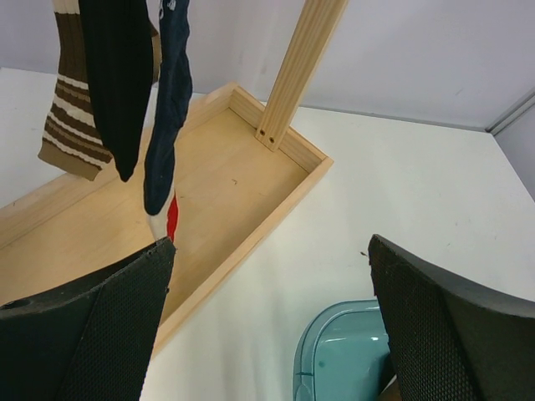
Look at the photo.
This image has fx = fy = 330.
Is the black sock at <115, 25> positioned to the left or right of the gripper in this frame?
Left.
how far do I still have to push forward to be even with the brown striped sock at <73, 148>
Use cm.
Approx. 19.8 cm.
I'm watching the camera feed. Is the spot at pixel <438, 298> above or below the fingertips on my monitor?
Below.
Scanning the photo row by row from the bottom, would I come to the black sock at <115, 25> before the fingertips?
No.
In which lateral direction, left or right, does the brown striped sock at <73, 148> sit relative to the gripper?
Left.
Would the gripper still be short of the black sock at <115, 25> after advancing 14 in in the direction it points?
No.
